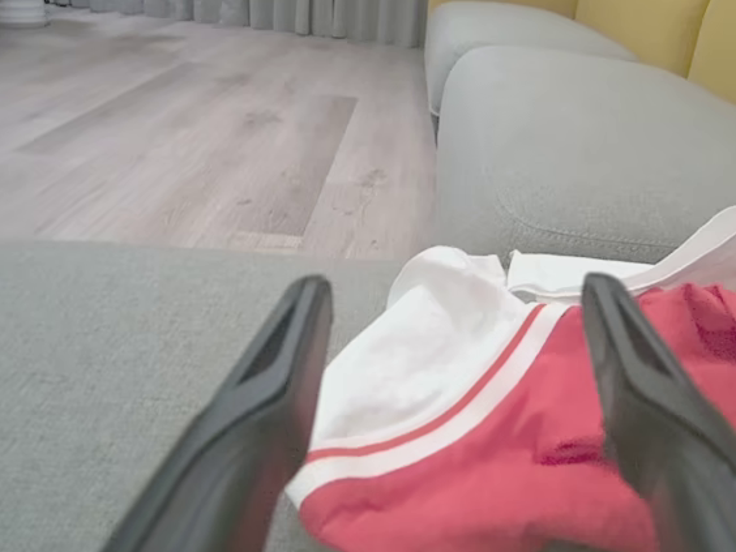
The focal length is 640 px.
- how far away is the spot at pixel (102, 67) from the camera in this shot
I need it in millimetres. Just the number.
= 2374
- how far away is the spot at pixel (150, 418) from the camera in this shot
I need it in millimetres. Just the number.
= 269
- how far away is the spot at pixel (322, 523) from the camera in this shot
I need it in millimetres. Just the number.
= 184
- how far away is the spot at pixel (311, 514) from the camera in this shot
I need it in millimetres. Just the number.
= 187
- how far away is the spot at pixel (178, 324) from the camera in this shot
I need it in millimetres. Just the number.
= 334
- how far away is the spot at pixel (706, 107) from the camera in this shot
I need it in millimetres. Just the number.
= 1005
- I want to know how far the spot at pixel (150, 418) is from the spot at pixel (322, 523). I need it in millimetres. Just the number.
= 113
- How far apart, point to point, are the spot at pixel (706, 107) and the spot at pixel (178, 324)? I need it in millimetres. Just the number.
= 996
